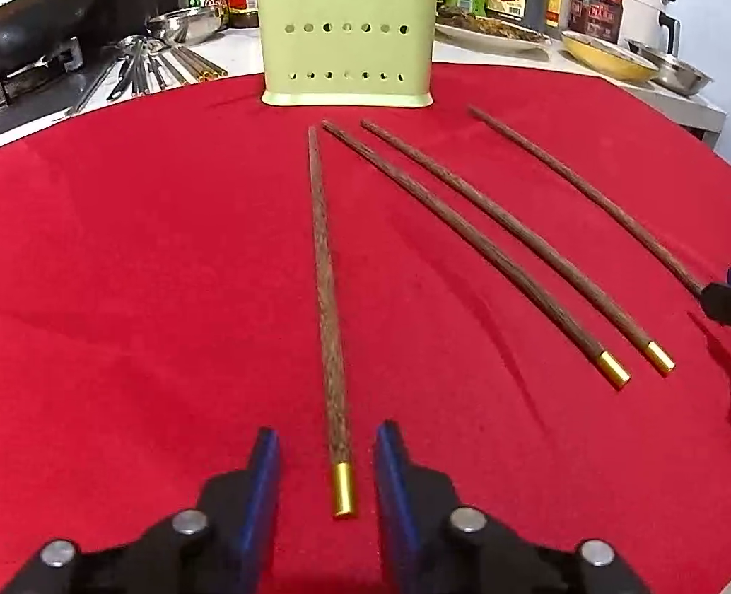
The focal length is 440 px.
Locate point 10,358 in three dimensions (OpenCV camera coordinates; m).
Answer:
(-0.156, 0.024, 0.144)

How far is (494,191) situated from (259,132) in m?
0.17

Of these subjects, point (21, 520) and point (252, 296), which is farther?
point (252, 296)

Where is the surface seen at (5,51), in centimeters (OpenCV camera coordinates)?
(-44.3, -33.4, 34.5)

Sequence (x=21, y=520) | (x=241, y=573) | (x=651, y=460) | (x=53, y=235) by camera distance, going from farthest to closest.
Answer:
1. (x=53, y=235)
2. (x=651, y=460)
3. (x=21, y=520)
4. (x=241, y=573)

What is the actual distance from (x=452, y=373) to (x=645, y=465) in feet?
0.28

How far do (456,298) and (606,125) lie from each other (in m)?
0.33

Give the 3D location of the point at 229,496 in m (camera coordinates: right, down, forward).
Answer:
(-0.027, 0.040, 0.079)

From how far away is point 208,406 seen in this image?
0.454 ft

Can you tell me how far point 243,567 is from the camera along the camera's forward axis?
61mm

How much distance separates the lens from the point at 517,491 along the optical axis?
4.84 inches

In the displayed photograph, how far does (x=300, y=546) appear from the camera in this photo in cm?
10.8

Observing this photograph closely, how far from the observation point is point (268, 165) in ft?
0.83

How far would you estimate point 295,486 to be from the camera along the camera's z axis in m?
0.12

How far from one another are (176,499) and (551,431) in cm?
12.7

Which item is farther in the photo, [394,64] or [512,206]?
[394,64]

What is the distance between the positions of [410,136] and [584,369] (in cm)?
20.0

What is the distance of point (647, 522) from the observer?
0.371 ft

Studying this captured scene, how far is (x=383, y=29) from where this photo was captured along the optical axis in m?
0.29

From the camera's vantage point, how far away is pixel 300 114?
31.4cm

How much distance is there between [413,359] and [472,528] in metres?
0.09

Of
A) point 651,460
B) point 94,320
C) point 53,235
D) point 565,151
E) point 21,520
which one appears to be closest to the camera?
point 21,520
